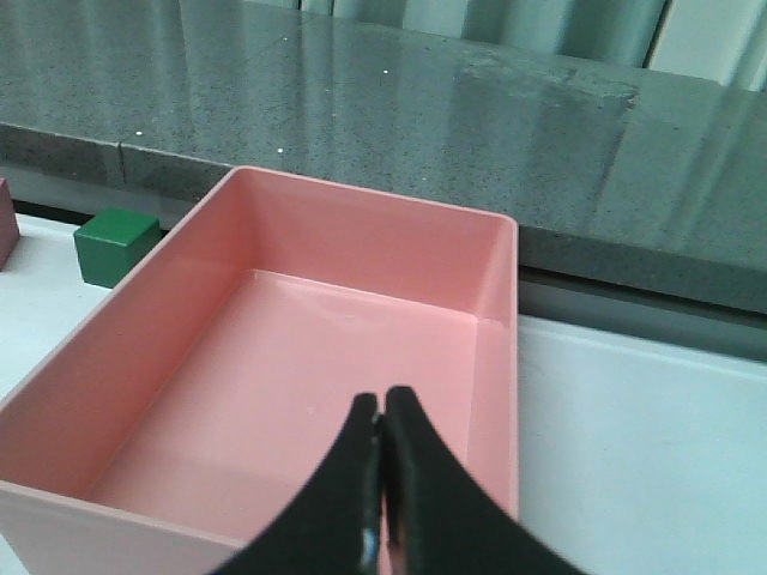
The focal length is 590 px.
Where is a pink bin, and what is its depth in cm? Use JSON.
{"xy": [152, 449], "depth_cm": 37.6}
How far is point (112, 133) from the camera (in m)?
0.534
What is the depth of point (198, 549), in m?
0.239
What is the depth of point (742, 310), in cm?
52.3
